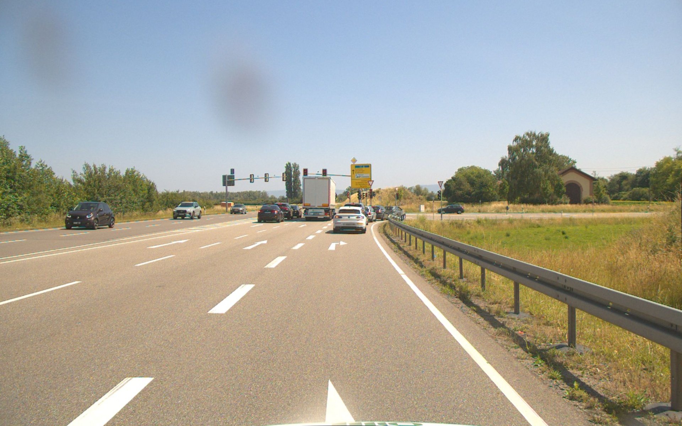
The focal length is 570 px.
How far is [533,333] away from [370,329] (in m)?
2.03

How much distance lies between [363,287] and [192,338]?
181 inches

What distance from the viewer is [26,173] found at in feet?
122

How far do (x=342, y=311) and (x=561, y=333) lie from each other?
3.05 m

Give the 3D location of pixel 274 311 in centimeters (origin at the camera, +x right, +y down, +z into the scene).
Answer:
(-104, 140, 826)

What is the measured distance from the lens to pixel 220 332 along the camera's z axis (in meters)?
6.90

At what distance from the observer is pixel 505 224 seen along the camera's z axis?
6835cm

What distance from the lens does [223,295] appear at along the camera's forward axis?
31.9 ft

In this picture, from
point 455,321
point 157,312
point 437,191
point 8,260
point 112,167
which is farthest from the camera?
point 437,191

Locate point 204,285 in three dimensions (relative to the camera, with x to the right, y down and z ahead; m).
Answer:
(-2.70, 1.38, 10.94)

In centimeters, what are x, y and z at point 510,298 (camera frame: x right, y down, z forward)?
(272, 140, 948)

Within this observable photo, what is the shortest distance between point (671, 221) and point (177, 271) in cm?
1383

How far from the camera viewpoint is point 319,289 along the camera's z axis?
10536 millimetres

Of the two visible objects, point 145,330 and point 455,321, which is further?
point 455,321

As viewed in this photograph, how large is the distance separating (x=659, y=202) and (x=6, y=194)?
34.5 meters

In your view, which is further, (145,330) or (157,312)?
(157,312)

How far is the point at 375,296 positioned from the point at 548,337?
370cm

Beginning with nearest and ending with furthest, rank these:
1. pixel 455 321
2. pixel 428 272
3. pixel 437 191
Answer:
pixel 455 321, pixel 428 272, pixel 437 191

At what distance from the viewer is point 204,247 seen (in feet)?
67.1

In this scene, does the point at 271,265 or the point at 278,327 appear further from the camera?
the point at 271,265

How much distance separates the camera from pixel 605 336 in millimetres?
6832

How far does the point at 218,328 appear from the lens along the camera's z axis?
279 inches

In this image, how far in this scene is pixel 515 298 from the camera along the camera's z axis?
375 inches
